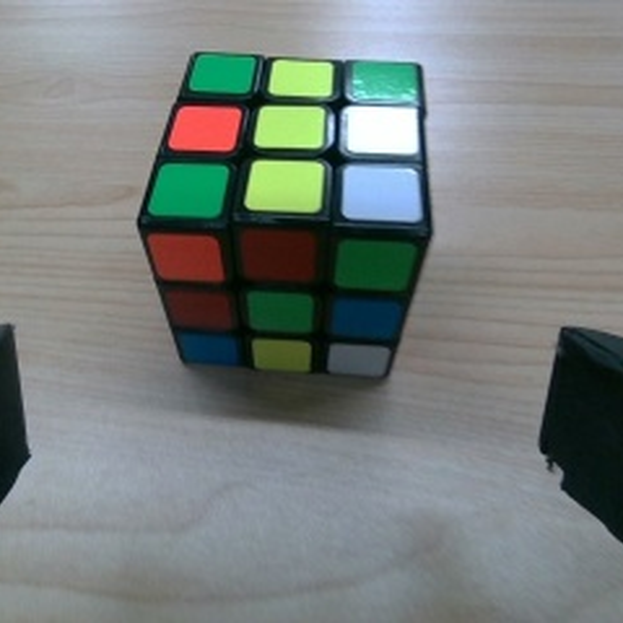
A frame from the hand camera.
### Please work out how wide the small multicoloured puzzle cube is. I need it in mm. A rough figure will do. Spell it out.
fifty-six millimetres

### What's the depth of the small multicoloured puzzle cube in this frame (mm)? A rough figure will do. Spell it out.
one hundred nine millimetres

